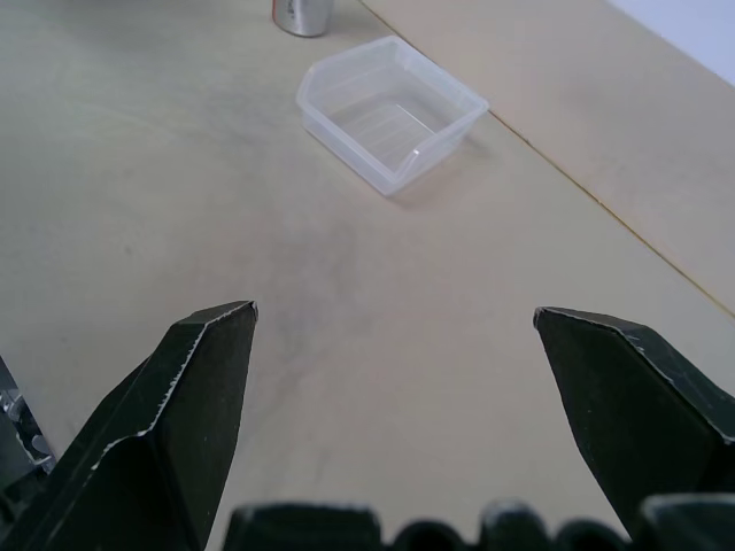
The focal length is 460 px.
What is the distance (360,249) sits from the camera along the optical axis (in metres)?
0.31

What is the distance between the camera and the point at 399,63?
1.257 feet

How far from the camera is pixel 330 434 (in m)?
0.23

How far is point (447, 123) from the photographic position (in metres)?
0.40

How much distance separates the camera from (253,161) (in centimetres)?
32.1

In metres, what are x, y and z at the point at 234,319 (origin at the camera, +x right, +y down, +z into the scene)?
(-0.026, 0.010, 0.091)

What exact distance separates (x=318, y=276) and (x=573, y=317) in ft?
0.69

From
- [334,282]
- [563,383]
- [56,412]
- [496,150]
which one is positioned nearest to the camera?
[563,383]

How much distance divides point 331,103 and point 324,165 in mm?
52

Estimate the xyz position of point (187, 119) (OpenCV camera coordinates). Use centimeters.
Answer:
(-12.6, -10.9, 32.5)

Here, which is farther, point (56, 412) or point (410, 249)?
point (410, 249)

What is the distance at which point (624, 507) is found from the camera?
2.87 inches

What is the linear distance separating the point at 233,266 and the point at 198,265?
0.02m

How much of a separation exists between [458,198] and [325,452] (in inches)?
8.77

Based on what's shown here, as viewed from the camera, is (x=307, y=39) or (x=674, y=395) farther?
(x=307, y=39)

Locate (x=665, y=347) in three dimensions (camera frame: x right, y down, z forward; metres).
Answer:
(0.048, 0.012, 0.071)

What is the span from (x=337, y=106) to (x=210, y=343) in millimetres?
318

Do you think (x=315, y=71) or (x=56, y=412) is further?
(x=315, y=71)

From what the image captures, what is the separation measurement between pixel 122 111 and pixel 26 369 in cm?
18.7

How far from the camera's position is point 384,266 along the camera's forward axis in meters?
0.30

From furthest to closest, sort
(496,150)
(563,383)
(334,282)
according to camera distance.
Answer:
(496,150)
(334,282)
(563,383)

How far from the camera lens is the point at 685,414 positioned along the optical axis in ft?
0.20

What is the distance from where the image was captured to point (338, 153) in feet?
1.12
